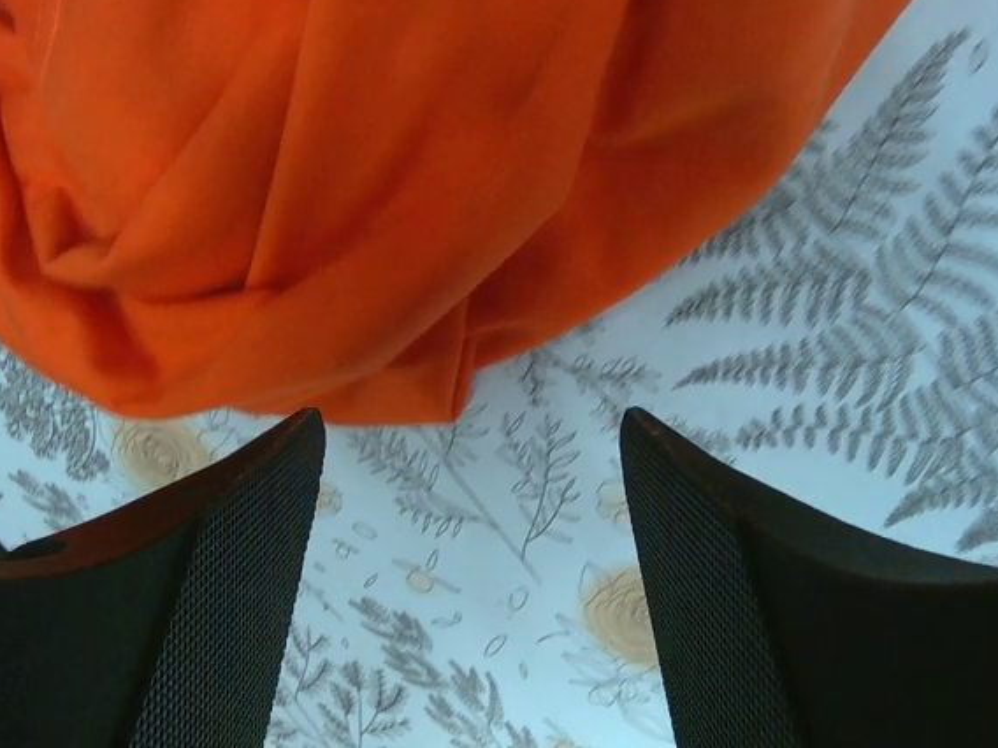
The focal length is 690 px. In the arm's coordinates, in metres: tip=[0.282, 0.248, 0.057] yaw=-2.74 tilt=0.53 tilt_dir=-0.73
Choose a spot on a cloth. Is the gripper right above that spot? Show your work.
Cloth: at (255, 158)
Going straight down, the gripper lands at: (504, 357)
Error right in the image ≈ -0.044 m
Error up in the image ≈ 0.055 m
Image right, in the arm's axes = (cos(yaw), sin(yaw)) = (cos(-2.74), sin(-2.74)) = (-0.920, -0.391)
Image up, in the arm's axes = (-sin(yaw), cos(yaw)) = (0.391, -0.920)
Move = error right · image right + error up · image up = -0.044 · (-0.920, -0.391) + 0.055 · (0.391, -0.920) = (0.062, -0.033) m
Goal = tip + move = (0.282, 0.248) + (0.062, -0.033) = (0.344, 0.215) m
Distance to move = √(0.062² + (-0.033)²) = 0.070 m
Lined up (within 0.02 m)? 0.070 ≥ 0.02, so no
